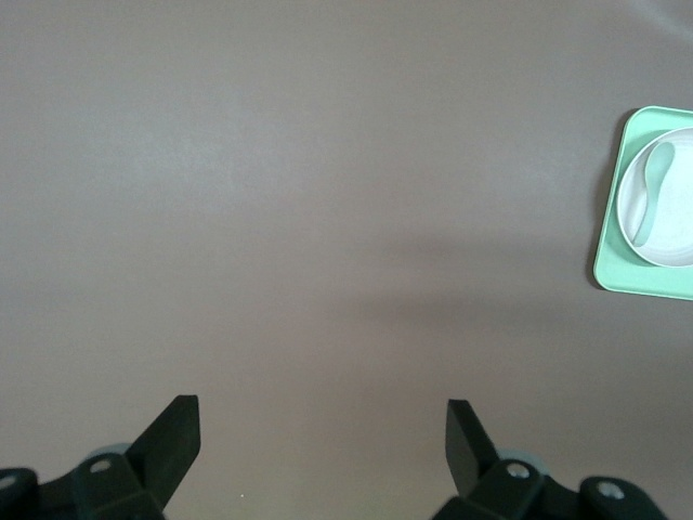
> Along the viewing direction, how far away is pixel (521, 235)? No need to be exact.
24 in
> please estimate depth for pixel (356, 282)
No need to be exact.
24 in
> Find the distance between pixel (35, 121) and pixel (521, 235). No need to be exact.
27 in
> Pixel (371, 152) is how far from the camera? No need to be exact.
23 in
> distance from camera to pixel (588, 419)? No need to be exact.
26 in
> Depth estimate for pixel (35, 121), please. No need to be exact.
22 in
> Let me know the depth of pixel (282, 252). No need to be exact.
24 in
